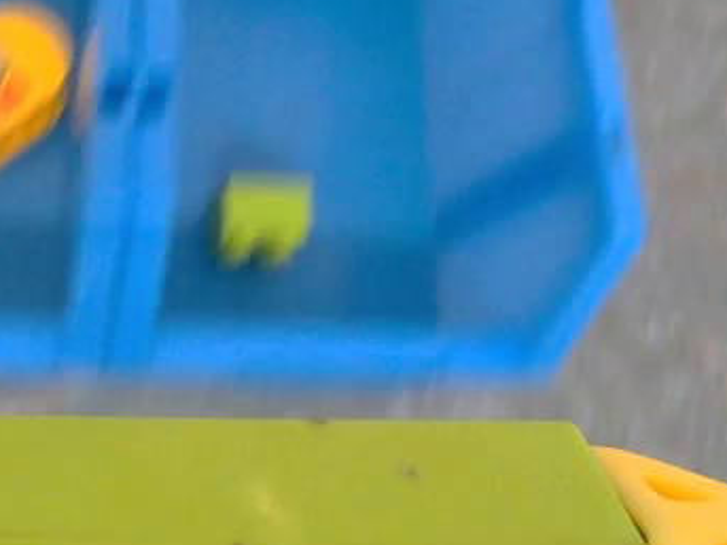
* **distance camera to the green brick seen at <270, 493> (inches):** 3
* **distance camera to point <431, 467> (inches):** 3
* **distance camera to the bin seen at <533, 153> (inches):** 12
